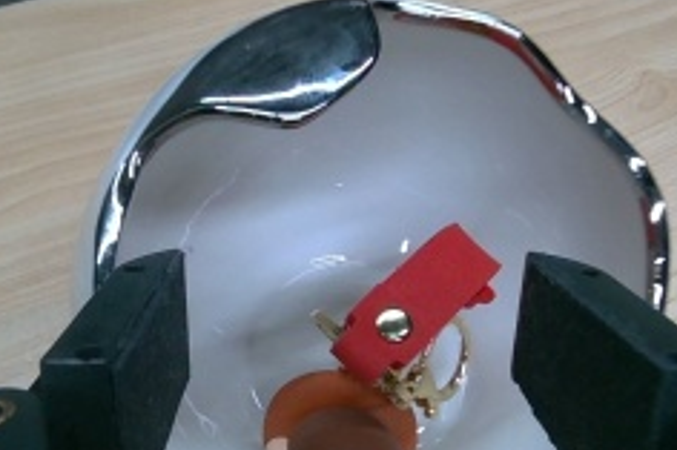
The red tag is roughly 1.6 cm across.
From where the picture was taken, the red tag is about 14.1 cm away.
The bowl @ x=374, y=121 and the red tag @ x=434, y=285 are 5.4 cm apart.
